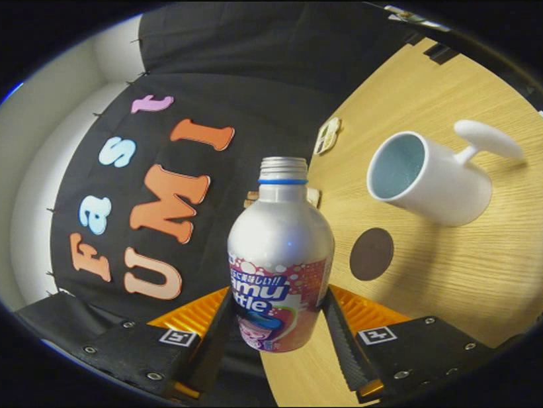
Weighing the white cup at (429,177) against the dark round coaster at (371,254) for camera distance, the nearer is the white cup.
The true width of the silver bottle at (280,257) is 5.6 cm.
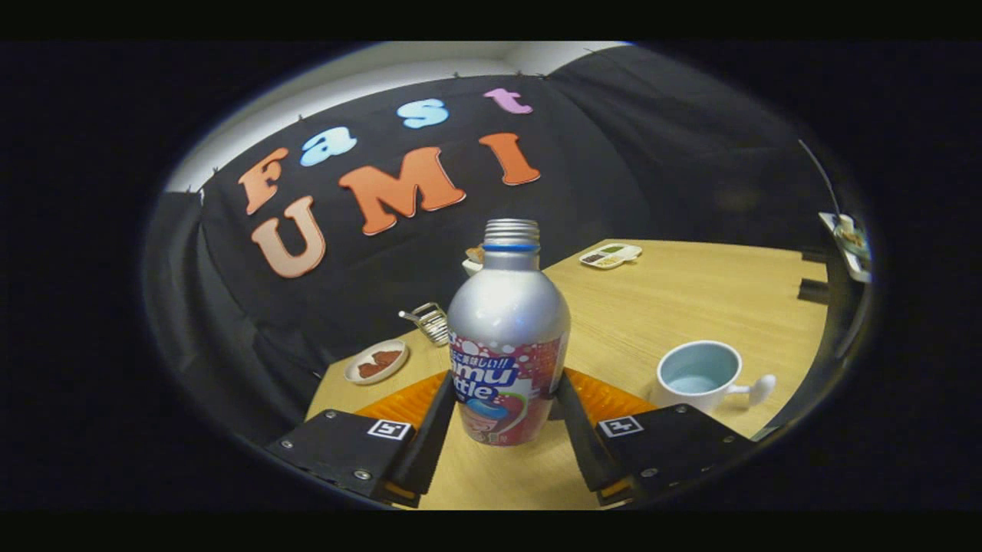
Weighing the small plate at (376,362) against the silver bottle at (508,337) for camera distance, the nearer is the silver bottle.
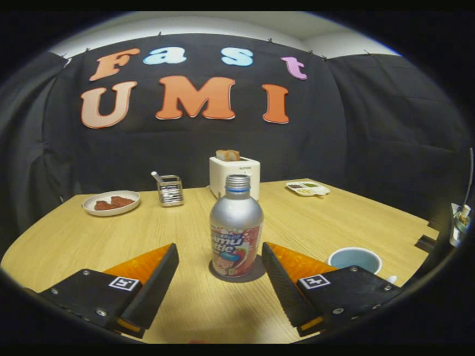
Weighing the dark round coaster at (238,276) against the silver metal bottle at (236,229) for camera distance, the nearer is the silver metal bottle.
